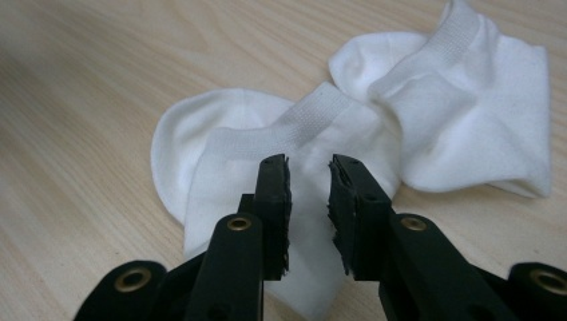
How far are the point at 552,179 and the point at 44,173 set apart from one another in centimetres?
23.7

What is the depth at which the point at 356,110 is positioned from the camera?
102 millimetres

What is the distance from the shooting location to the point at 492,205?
0.406 feet

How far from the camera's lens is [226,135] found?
11.2 centimetres

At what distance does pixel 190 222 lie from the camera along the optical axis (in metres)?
0.101

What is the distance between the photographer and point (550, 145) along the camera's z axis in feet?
0.398

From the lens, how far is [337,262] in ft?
0.315

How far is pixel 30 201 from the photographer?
13.7 centimetres

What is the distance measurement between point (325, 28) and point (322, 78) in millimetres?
36

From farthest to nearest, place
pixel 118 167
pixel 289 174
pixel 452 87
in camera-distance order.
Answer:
pixel 118 167 > pixel 452 87 > pixel 289 174

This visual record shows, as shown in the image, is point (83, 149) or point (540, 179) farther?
point (83, 149)

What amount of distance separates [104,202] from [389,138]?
0.424 feet

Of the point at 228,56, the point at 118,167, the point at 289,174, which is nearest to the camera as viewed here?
the point at 289,174

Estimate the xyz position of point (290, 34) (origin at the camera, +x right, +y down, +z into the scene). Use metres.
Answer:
(0.005, -0.075, 0.170)

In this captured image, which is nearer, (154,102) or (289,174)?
(289,174)

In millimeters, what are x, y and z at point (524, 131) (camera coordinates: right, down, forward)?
(100, -12, 118)

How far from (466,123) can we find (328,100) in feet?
0.201

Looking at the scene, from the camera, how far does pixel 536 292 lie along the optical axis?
0.053m

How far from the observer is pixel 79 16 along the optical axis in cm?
18.7

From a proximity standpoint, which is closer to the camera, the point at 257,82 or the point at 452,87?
the point at 452,87

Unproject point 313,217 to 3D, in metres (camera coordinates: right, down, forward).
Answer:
(0.011, 0.019, 0.098)

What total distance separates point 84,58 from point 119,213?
0.343 feet
